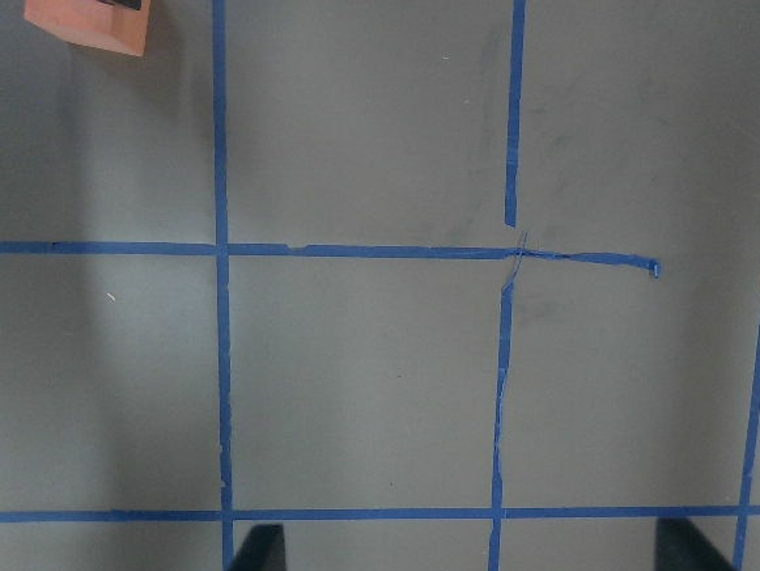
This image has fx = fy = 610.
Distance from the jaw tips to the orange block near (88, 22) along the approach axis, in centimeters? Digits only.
28.6
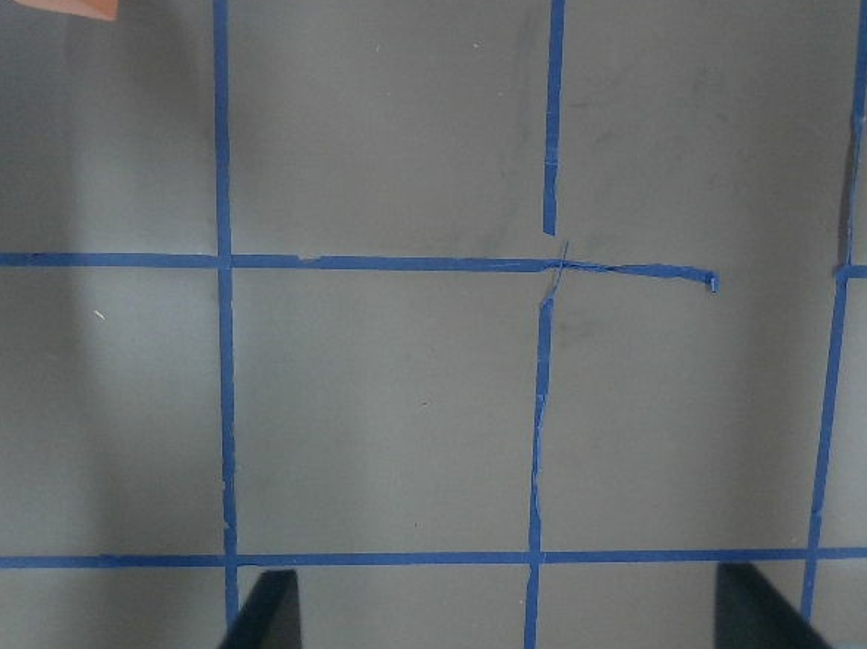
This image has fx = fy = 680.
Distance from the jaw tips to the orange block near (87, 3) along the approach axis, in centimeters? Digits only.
28.6
